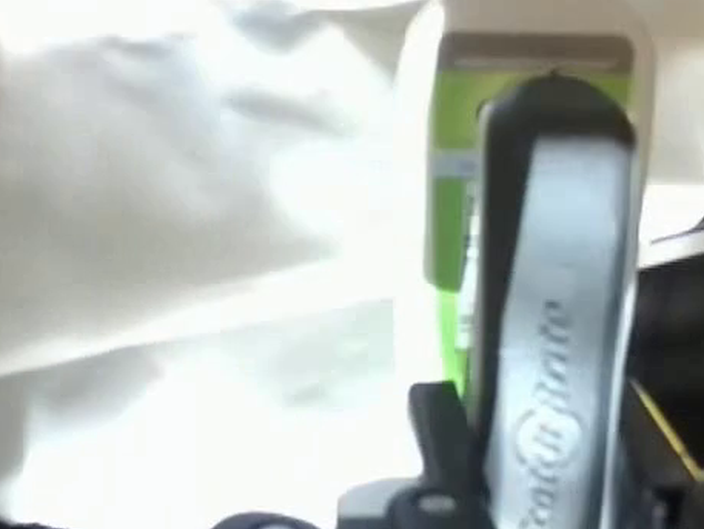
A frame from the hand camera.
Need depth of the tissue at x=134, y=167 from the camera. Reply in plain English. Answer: 8.6 inches from the camera.
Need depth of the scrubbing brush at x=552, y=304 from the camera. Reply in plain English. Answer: 5.9 inches from the camera.
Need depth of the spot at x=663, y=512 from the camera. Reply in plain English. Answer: 5.3 inches from the camera.
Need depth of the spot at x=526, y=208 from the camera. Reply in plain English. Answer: 5.8 inches from the camera.
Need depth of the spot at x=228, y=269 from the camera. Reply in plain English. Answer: 8.8 inches from the camera.
